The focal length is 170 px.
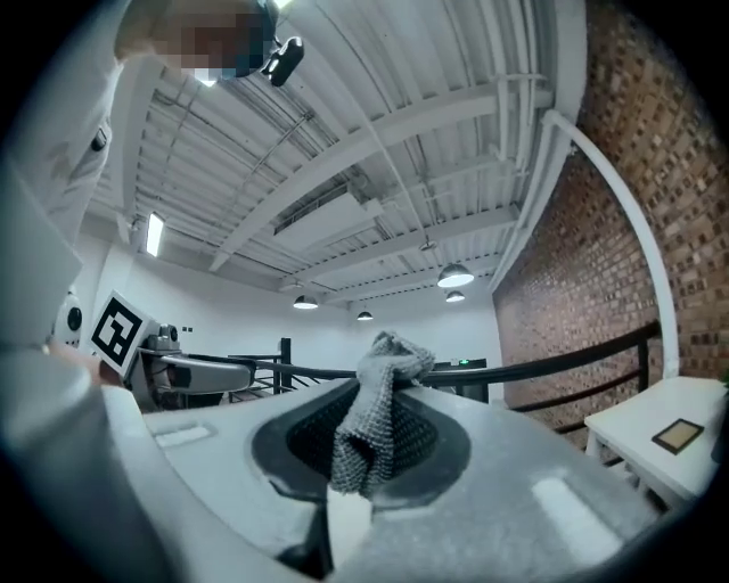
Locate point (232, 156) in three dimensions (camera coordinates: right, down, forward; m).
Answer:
(-1.475, -1.502, 1.300)

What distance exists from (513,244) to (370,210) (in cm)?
266.4

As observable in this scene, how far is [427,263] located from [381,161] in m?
3.20

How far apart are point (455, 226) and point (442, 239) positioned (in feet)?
1.07

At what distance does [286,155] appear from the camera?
4.780ft

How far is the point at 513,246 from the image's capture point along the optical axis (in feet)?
8.57

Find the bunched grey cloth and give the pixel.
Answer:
(382,393)

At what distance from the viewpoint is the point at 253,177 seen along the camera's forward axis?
161.0 cm

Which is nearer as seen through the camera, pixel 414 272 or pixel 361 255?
pixel 361 255

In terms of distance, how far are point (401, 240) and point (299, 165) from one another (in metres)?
2.08

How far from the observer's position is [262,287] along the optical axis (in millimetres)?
4195

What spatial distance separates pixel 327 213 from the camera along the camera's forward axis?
1.98 metres

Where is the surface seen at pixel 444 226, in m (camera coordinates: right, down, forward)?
(1.343, -1.158, 2.717)

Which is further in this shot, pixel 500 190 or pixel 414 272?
pixel 414 272

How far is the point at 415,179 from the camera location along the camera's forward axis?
1.82 metres

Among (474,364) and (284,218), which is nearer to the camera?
(284,218)

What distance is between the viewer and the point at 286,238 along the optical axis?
240.3 centimetres

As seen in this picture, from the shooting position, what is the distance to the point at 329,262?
3.83 m
